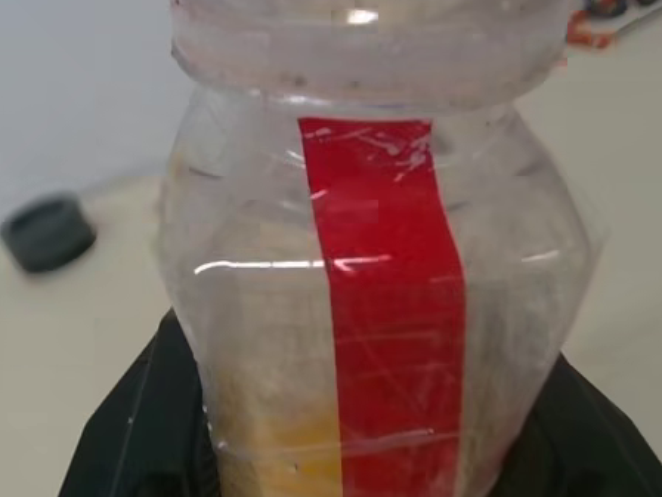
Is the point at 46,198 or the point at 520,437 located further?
the point at 46,198

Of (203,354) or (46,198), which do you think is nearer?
(203,354)

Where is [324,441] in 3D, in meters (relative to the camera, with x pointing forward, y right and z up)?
(0.063, -0.001, -0.021)

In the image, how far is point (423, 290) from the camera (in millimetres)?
59

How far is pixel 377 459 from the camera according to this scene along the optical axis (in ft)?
0.208

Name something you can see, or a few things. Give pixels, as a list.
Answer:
- bottle [380,337]

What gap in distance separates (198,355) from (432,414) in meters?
0.026

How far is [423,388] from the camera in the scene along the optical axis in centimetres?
6.2

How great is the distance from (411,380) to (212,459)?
2.5 cm

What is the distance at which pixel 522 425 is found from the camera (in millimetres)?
67

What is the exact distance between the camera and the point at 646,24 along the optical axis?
1.813 feet

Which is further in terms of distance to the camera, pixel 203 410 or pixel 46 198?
pixel 46 198

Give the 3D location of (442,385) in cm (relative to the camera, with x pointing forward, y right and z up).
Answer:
(6.2, 1.2, -1.4)

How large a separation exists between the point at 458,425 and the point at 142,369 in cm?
3.7

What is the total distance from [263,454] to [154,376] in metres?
0.016

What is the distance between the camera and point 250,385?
0.063 metres

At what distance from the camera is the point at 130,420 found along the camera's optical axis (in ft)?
0.203

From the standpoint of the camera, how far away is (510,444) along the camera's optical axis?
6.8 centimetres
